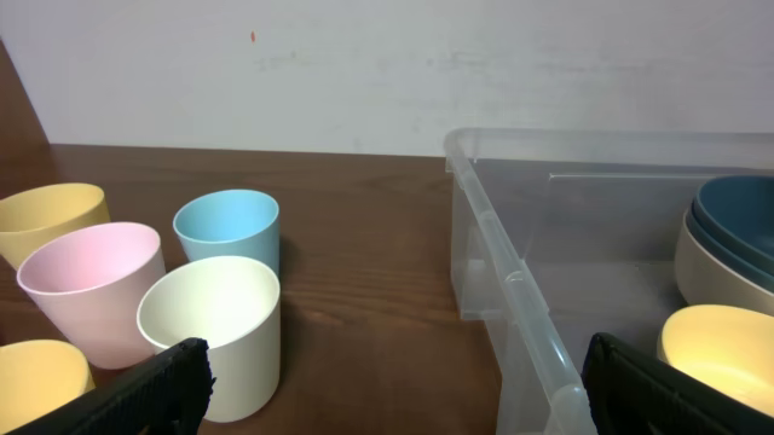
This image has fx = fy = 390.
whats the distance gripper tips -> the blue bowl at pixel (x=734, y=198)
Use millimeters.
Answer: 401 millimeters
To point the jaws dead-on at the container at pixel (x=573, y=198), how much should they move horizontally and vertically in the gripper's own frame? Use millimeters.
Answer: 164 millimeters to the right and 66 millimeters down
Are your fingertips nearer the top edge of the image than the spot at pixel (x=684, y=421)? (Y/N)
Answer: Y
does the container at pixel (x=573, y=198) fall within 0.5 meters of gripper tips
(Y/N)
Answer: Y
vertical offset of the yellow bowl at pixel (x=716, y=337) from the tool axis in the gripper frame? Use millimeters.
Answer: 106 millimeters down
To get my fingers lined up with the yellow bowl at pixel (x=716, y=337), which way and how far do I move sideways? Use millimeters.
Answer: 210 millimeters to the right
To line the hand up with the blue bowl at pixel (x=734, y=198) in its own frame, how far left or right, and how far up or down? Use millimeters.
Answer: 308 millimeters to the right and 64 millimeters down
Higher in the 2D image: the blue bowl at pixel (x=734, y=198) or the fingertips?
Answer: the blue bowl at pixel (x=734, y=198)
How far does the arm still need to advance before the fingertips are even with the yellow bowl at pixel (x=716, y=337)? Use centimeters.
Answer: 12.0 centimeters
